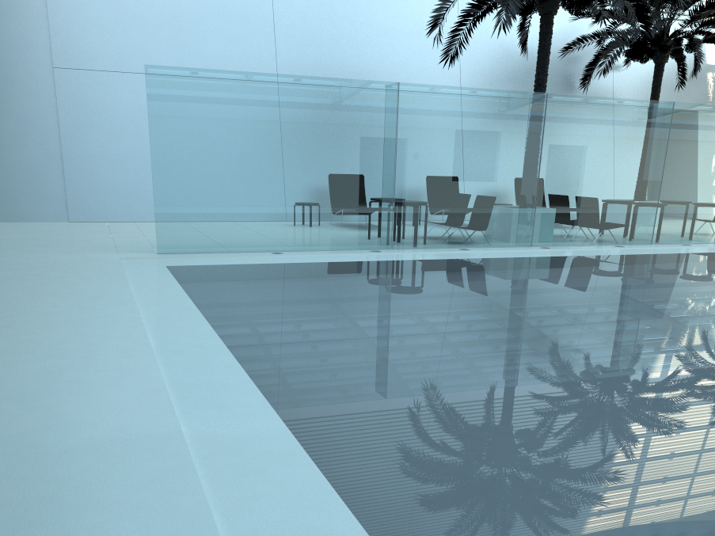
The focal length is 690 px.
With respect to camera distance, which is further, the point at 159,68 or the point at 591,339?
the point at 159,68

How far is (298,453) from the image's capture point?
3.47m

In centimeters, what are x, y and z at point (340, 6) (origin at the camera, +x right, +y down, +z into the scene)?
(-41, -632, 1863)

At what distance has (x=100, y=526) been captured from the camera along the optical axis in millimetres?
2601

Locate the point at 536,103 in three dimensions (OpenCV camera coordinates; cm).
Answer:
(313, -281, 1284)

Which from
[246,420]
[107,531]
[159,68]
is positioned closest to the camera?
[107,531]

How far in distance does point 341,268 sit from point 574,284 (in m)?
3.23

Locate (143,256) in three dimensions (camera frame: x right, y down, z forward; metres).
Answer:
(-3.22, -0.16, 10.61)

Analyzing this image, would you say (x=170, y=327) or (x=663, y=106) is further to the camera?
(x=663, y=106)

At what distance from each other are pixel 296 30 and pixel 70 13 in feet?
16.8

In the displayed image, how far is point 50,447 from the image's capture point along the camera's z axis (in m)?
3.36

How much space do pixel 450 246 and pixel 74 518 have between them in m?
10.5

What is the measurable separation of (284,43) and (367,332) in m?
13.3

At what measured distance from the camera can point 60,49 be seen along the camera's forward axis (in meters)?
16.2

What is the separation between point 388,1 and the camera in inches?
751

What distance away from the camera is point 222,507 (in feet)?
9.23

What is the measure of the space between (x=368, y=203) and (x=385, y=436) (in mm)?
8479

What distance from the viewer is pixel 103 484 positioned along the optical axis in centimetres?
297

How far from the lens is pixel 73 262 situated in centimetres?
977

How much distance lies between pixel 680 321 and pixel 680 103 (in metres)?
8.29

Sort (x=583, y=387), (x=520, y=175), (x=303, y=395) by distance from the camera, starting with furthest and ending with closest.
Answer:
(x=520, y=175) > (x=583, y=387) > (x=303, y=395)

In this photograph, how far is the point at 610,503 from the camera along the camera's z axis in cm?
299
